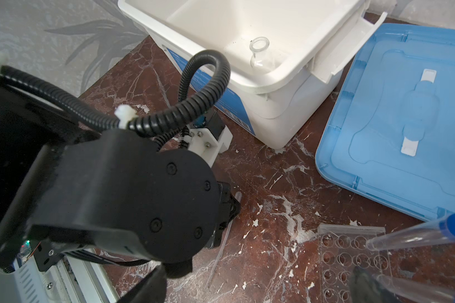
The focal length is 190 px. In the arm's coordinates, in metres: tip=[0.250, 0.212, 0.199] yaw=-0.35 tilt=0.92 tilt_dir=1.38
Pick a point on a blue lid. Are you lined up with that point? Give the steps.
Blue lid: pixel (424, 142)
Going straight down, the gripper lands at: (281, 265)
Offset right in the picture ≈ 0.226 m
Offset up in the picture ≈ 0.157 m
Picture right, in the arm's axes = (cos(yaw), sin(yaw)) = (cos(-0.35), sin(-0.35)) = (0.939, -0.343)
Picture up, in the arm's axes = (-sin(yaw), cos(yaw)) = (0.343, 0.939)
Move = offset right × picture right + offset up × picture up = 0.226 × (0.939, -0.343) + 0.157 × (0.343, 0.939) = (0.266, 0.070) m
Goal = tip + move = (0.250, 0.212) + (0.266, 0.070) = (0.516, 0.282) m
Distance to move = √(0.266² + 0.070²) = 0.275 m
Lined up (within 0.02 m)? 0.275 ≥ 0.02, so no
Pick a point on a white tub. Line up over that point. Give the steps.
White tub: pixel (316, 32)
Going straight down, the gripper lands at: (281, 265)
Offset right in the picture ≈ 0.059 m
Offset up in the picture ≈ 0.189 m
Picture right, in the arm's axes = (cos(yaw), sin(yaw)) = (cos(-0.35), sin(-0.35)) = (0.939, -0.343)
Picture up, in the arm's axes = (-sin(yaw), cos(yaw)) = (0.343, 0.939)
Move = offset right × picture right + offset up × picture up = 0.059 × (0.939, -0.343) + 0.189 × (0.343, 0.939) = (0.120, 0.157) m
Goal = tip + move = (0.250, 0.212) + (0.120, 0.157) = (0.370, 0.369) m
Distance to move = √(0.120² + 0.157²) = 0.198 m
Lined up to begin with (within 0.02 m)? 0.198 ≥ 0.02, so no
